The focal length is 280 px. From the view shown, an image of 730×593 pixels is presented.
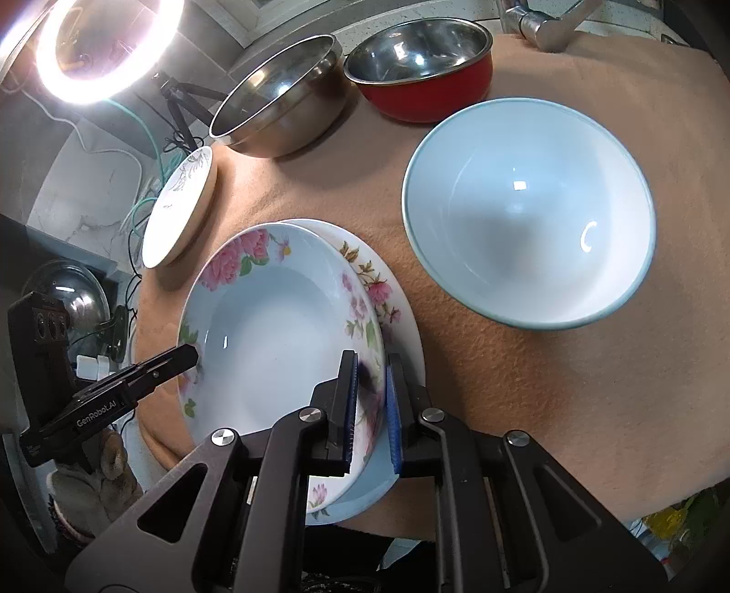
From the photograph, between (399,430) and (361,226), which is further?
(361,226)

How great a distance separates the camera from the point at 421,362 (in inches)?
4.83

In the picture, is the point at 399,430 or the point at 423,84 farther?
the point at 423,84

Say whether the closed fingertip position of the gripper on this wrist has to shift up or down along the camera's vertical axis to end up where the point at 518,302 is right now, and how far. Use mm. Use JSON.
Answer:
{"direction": "up", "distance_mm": 31}

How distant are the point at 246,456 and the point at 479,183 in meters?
0.15

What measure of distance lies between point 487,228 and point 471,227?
0.01 m

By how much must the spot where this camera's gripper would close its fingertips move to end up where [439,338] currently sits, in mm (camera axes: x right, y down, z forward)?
(40, -10, 22)

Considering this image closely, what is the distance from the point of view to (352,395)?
9.4cm

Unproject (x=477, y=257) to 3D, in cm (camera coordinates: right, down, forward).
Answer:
(5.3, -1.6, 12.6)

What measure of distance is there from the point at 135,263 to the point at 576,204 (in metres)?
0.73

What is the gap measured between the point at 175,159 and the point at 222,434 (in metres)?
0.64

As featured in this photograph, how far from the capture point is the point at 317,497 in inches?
4.70

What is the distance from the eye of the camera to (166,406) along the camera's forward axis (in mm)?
257

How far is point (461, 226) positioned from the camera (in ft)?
0.41

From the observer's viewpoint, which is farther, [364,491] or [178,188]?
[178,188]

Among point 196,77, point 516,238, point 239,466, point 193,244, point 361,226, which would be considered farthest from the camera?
point 196,77

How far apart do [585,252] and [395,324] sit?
9.9 centimetres

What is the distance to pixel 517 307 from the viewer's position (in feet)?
0.32

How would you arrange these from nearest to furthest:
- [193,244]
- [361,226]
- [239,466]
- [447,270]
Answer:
[239,466]
[447,270]
[361,226]
[193,244]

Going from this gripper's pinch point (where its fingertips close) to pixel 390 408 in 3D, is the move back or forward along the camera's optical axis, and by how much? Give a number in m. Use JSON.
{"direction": "back", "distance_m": 0.037}

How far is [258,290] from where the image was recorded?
0.19 meters

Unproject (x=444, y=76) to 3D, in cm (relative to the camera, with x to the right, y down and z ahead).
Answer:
(4.5, -12.3, 12.3)

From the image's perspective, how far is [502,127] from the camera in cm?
11.0

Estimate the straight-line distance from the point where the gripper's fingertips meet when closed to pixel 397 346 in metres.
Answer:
0.02

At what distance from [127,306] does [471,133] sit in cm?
67.7

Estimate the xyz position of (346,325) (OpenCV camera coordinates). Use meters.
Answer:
(-0.010, 0.018, 0.143)

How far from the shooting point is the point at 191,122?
17.37 inches
